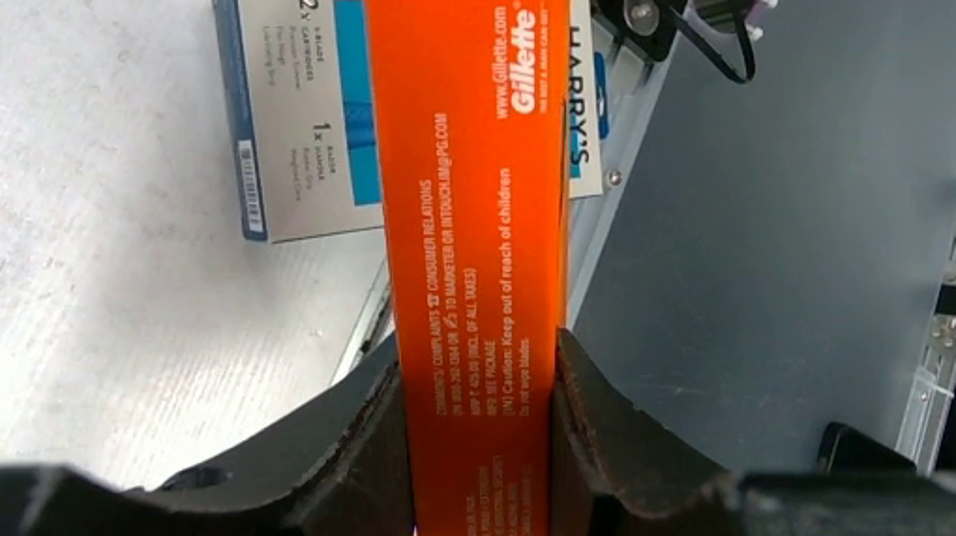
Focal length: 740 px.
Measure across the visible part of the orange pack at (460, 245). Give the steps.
True size: about 2.5 cm
Edge pixels: (388, 245), (563, 245)
Size in pixels = 563 - 388 = 175 px
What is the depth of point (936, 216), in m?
0.709
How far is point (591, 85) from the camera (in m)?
0.400
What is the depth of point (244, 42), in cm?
29.3
